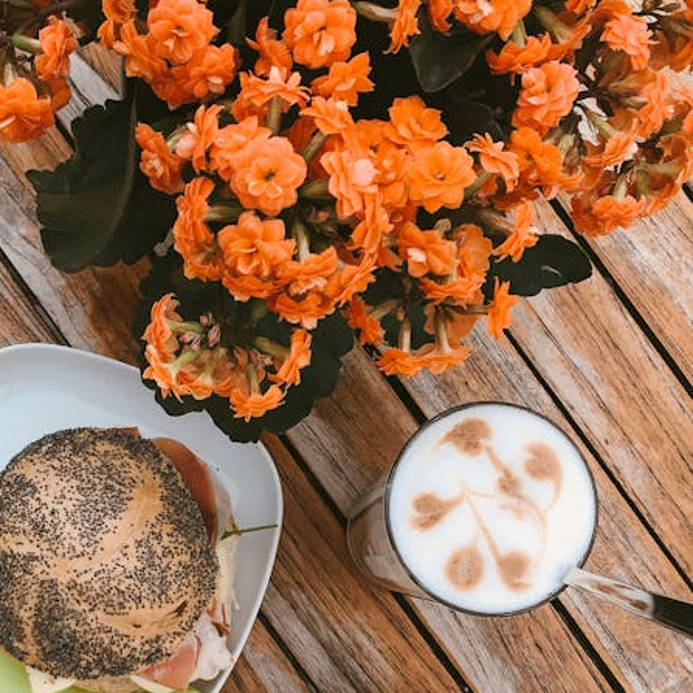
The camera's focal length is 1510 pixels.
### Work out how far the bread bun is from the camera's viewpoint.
The camera is 24.7 inches from the bread bun.

